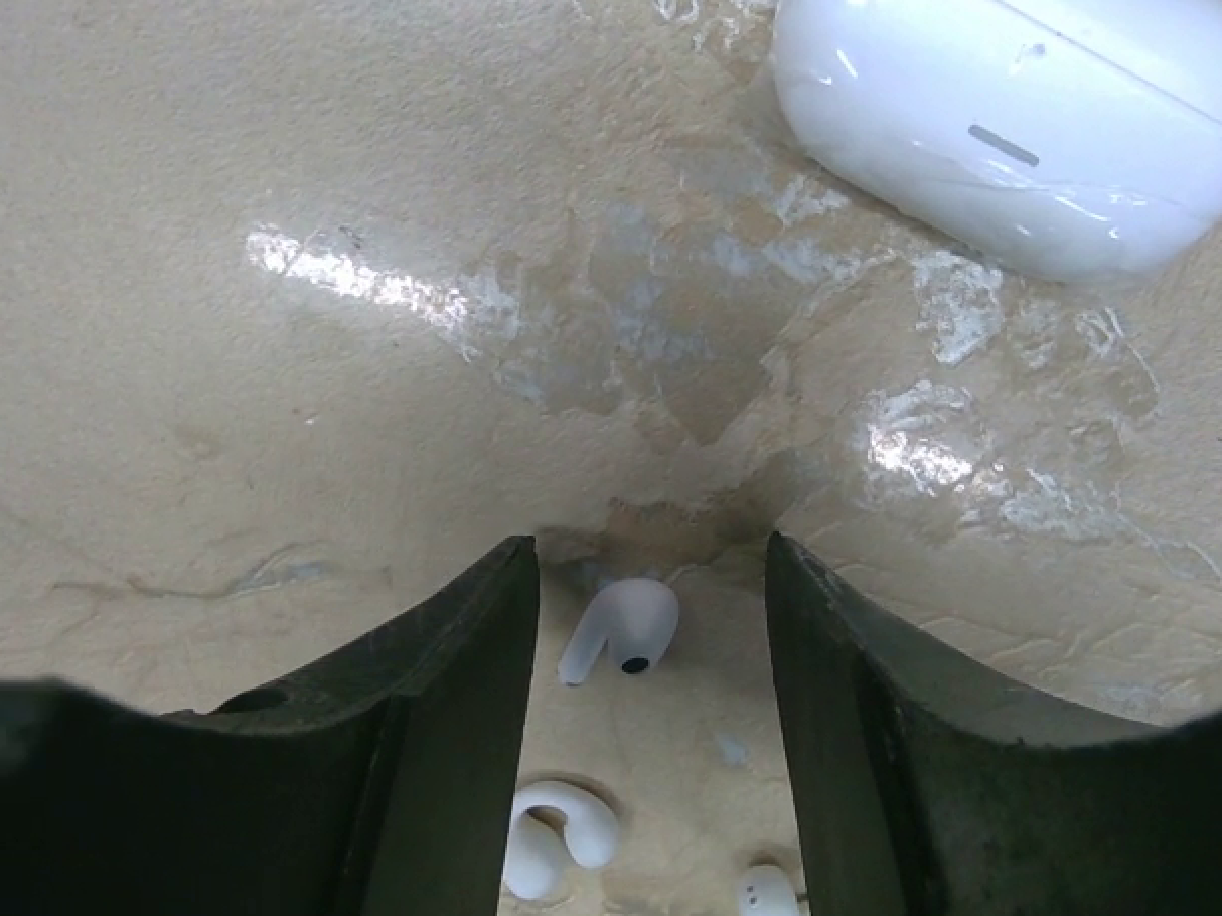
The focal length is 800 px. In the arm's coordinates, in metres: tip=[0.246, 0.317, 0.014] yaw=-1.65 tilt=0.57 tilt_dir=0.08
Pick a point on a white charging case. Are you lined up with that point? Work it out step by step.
White charging case: at (1065, 115)
Going straight down, the gripper lands at: (652, 546)
Gap right in the picture: about 0.056 m
Gap up in the picture: about 0.074 m
Picture right, in the arm's axes = (cos(yaw), sin(yaw)) = (cos(-1.65), sin(-1.65)) = (-0.079, -0.997)
Picture up, in the arm's axes = (-sin(yaw), cos(yaw)) = (0.997, -0.079)
Move = gap right * picture right + gap up * picture up = 0.056 * (-0.079, -0.997) + 0.074 * (0.997, -0.079) = (0.069, -0.062) m
Goal = tip + move = (0.246, 0.317) + (0.069, -0.062) = (0.315, 0.255) m
Distance to move = sqrt(0.069^2 + (-0.062)^2) = 0.093 m
Lined up (within 0.02 m)? 0.093 >= 0.02, so no
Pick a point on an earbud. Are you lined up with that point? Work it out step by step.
Earbud: at (631, 619)
Going straight down, the gripper lands at: (652, 546)
Gap right in the picture: about -0.003 m
Gap up in the picture: about -0.013 m
Picture right, in the arm's axes = (cos(yaw), sin(yaw)) = (cos(-1.65), sin(-1.65)) = (-0.079, -0.997)
Picture up, in the arm's axes = (-sin(yaw), cos(yaw)) = (0.997, -0.079)
Move = gap right * picture right + gap up * picture up = -0.003 * (-0.079, -0.997) + (-0.013) * (0.997, -0.079) = (-0.013, 0.004) m
Goal = tip + move = (0.246, 0.317) + (-0.013, 0.004) = (0.233, 0.321) m
Distance to move = sqrt((-0.013)^2 + 0.004^2) = 0.014 m
Lined up (within 0.02 m)? 0.014 < 0.02, so yes
